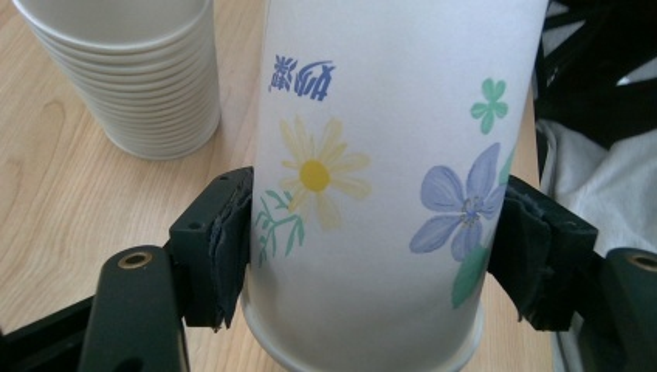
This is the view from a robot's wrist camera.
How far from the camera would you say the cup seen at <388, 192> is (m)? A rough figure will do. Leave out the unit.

0.05

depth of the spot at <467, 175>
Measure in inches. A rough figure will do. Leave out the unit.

2

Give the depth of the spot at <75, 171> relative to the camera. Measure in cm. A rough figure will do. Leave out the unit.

19

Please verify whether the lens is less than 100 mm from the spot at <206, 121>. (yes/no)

No

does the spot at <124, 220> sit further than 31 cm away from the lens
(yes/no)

No

